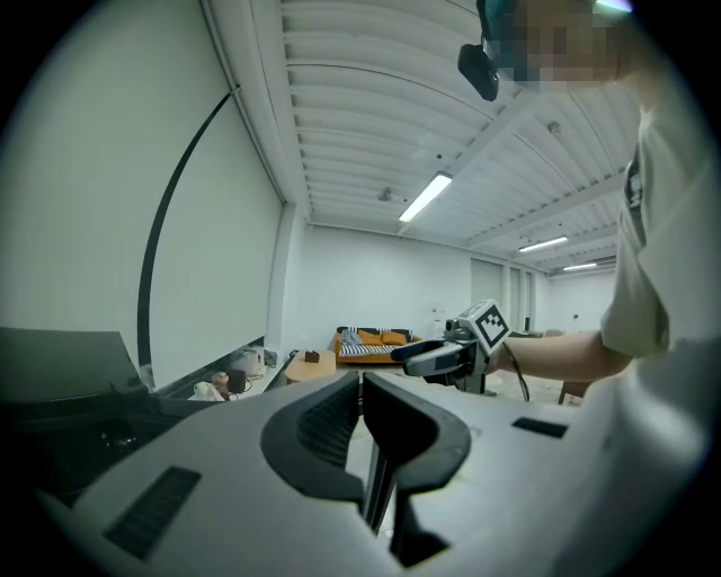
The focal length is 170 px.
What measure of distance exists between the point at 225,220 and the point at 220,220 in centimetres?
7.9

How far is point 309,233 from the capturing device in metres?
3.494

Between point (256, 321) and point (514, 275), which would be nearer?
point (256, 321)

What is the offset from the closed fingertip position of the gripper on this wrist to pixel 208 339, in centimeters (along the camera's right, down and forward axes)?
(-113.6, 32.6, 89.4)

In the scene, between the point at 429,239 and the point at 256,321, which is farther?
the point at 429,239

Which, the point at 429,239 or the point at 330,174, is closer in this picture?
the point at 330,174

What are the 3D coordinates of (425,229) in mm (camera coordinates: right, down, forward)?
(1550, -1415, 3733)

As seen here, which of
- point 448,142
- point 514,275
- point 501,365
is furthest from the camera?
point 514,275

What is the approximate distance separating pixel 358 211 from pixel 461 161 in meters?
2.073

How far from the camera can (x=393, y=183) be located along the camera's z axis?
2.263m

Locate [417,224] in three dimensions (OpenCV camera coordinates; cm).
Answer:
(130.0, -145.0, 356.9)

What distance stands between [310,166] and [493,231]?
12.839 ft

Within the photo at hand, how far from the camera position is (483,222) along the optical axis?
2968mm

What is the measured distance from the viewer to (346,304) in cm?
353.3

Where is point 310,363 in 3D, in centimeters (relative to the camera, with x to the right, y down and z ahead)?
(-56.0, 85.0, 181.8)

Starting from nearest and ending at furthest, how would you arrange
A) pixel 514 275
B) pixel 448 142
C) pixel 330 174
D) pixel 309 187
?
pixel 448 142
pixel 330 174
pixel 309 187
pixel 514 275

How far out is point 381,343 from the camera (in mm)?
3236

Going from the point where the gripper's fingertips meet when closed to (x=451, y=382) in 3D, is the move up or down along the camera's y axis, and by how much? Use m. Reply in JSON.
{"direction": "down", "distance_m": 0.105}

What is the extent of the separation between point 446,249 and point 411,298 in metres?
1.663

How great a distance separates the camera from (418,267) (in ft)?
12.775

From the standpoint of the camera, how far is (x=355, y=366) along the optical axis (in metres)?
2.930

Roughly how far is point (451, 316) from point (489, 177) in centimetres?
318.8

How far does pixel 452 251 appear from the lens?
162.31 inches

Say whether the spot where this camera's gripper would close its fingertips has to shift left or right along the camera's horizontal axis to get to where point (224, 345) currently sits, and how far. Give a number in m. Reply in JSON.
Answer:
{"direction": "left", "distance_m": 1.181}

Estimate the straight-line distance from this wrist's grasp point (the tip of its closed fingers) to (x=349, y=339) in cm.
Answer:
319.4

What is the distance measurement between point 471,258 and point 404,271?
86.04 inches

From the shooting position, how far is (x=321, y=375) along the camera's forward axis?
1.548 meters
